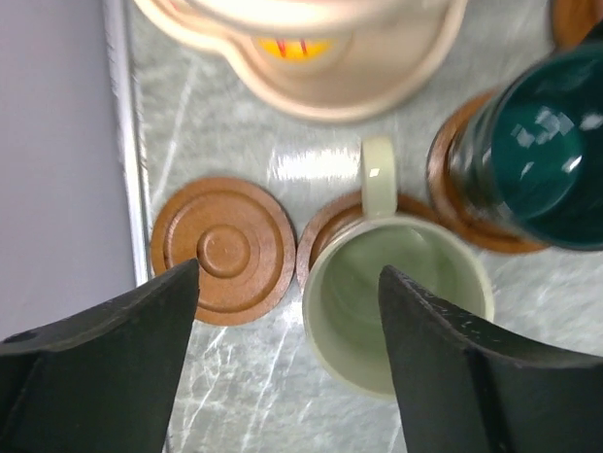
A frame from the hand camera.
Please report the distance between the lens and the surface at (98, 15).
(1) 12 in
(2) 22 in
(1)
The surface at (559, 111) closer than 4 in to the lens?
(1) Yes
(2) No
(2)
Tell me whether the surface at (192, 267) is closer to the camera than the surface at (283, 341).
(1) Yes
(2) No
(1)
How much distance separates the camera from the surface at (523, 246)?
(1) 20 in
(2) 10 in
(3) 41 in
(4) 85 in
(2)
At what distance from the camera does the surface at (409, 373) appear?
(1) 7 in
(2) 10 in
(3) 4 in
(3)
